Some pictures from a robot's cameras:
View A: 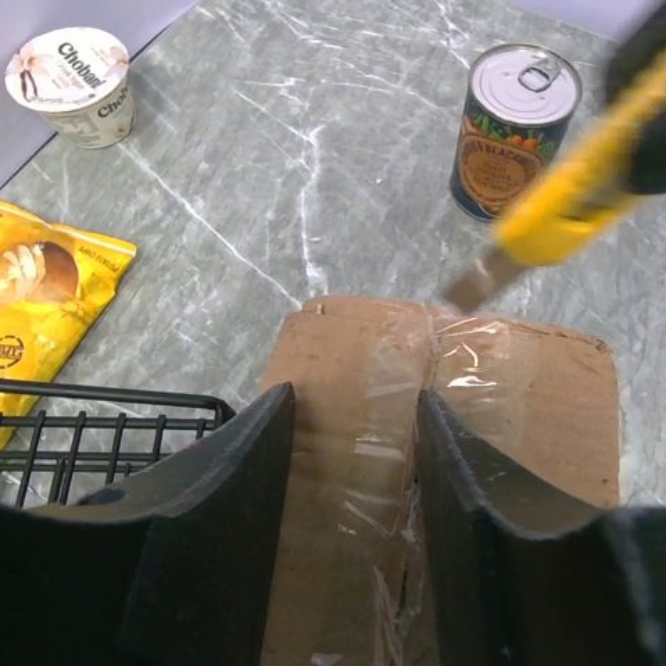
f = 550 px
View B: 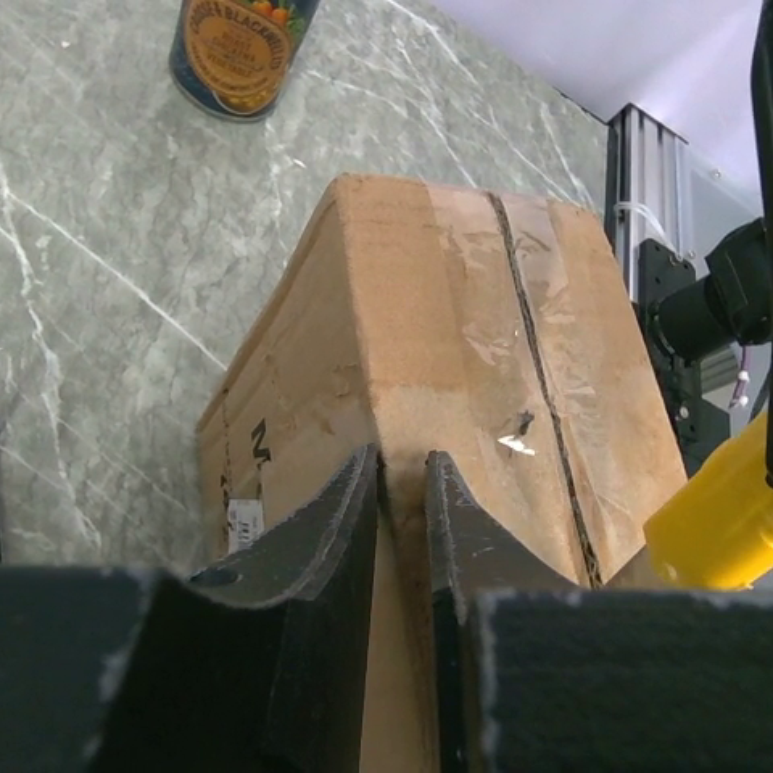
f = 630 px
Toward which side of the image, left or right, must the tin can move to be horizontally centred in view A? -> left
